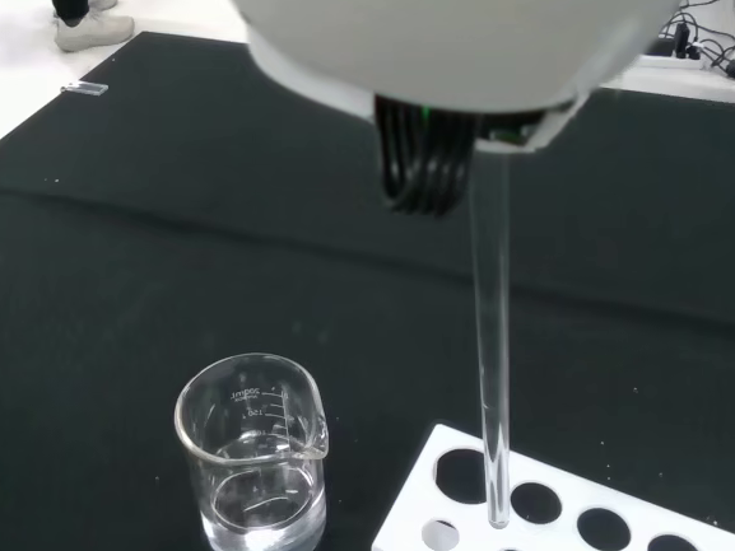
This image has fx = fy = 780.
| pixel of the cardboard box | not in this picture |
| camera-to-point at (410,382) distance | 0.503 m |
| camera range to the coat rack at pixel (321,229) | coat rack not visible |
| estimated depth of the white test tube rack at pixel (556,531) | 0.323 m |
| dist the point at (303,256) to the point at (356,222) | 0.060 m |
